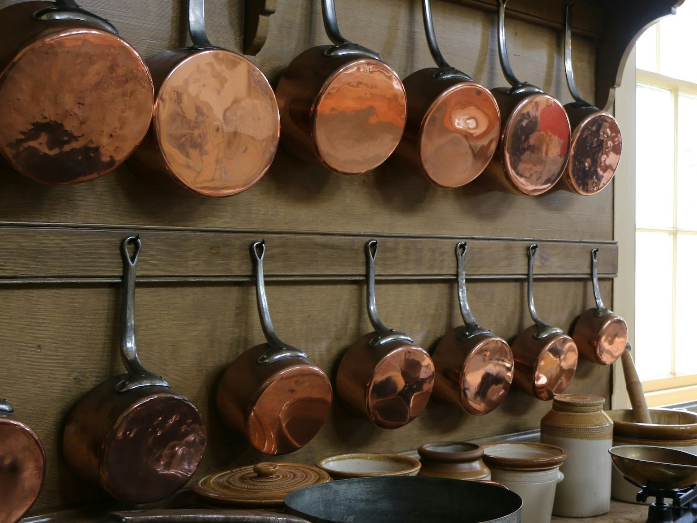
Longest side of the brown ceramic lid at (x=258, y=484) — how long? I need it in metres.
Roughly 0.22 m at its longest.
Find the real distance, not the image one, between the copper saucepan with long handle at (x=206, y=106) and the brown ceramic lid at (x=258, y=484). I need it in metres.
The distance is about 0.61 m.
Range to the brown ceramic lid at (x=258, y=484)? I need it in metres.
Around 2.29 m.
